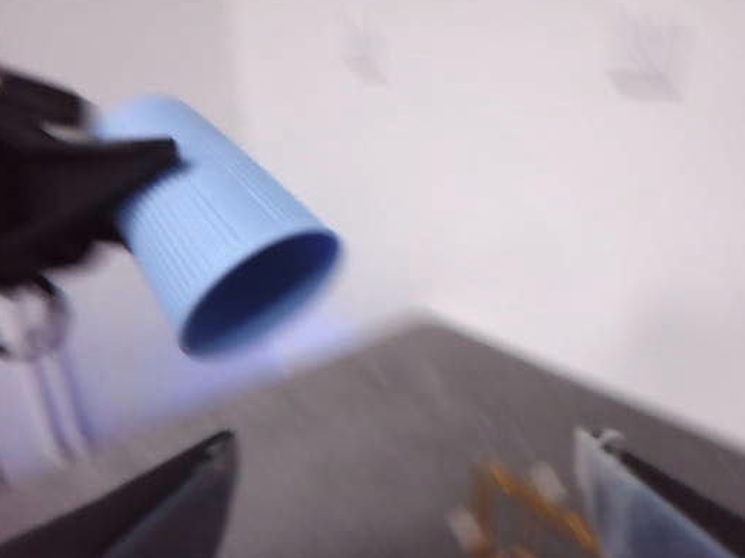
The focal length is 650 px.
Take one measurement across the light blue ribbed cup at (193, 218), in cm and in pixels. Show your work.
Real size ≈ 7.4 cm
Endpoints: (132, 251), (271, 177)
Apparent size = √((271 − 132)² + (251 − 177)²) = 157 px
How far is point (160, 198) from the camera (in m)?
0.299
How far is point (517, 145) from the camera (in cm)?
93.4
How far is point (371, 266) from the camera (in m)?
1.278
